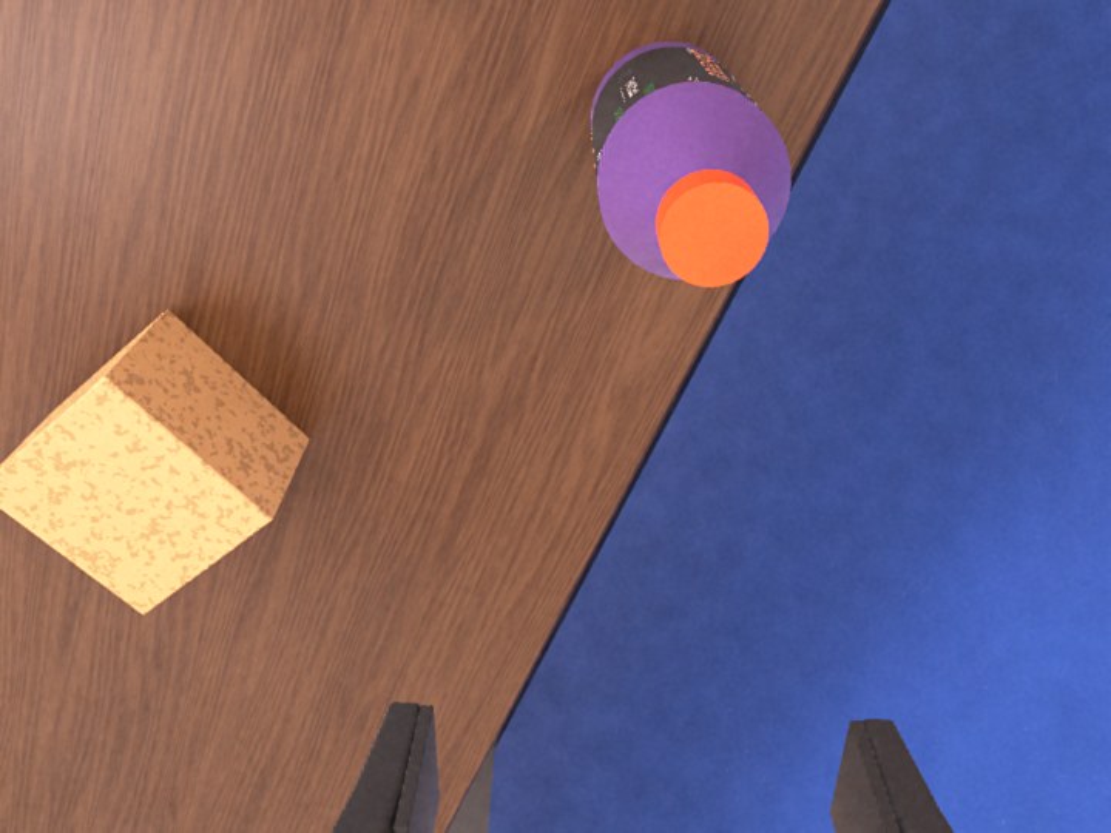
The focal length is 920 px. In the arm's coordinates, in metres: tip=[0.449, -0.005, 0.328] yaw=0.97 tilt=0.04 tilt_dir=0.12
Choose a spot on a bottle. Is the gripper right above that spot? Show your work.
Bottle: pixel (685, 165)
Spot straight below the gripper: (589, 193)
Error right in the image ~ 0.024 m
Error up in the image ~ 0.045 m
Image right, in the arm's axes = (cos(yaw), sin(yaw)) = (cos(0.97), sin(0.97)) = (0.565, 0.825)
Image up, in the arm's axes = (-sin(yaw), cos(yaw)) = (-0.825, 0.565)
Move = error right * image right + error up * image up = 0.024 * (0.565, 0.825) + 0.045 * (-0.825, 0.565) = (-0.024, 0.045) m
New position = tip + move = (0.449, -0.005) + (-0.024, 0.045) = (0.425, 0.040) m
Distance to move = sqrt((-0.024)**2 + 0.045**2) = 0.051 m
Lined up (within 0.02 m)? 0.051 >= 0.02, so no
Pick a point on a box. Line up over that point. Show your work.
Box: pixel (153, 466)
Spot straight below the gripper: (589, 193)
Error right in the image ~ -0.182 m
Error up in the image ~ -0.098 m
Image right, in the arm's axes = (cos(yaw), sin(yaw)) = (cos(0.97), sin(0.97)) = (0.565, 0.825)
Image up, in the arm's axes = (-sin(yaw), cos(yaw)) = (-0.825, 0.565)
Move = error right * image right + error up * image up = -0.182 * (0.565, 0.825) + (-0.098) * (-0.825, 0.565) = (-0.022, -0.206) m
New position = tip + move = (0.449, -0.005) + (-0.022, -0.206) = (0.427, -0.211) m
Distance to move = sqrt((-0.022)**2 + (-0.206)**2) = 0.207 m
Already lined up (within 0.02 m)? 0.207 >= 0.02, so no
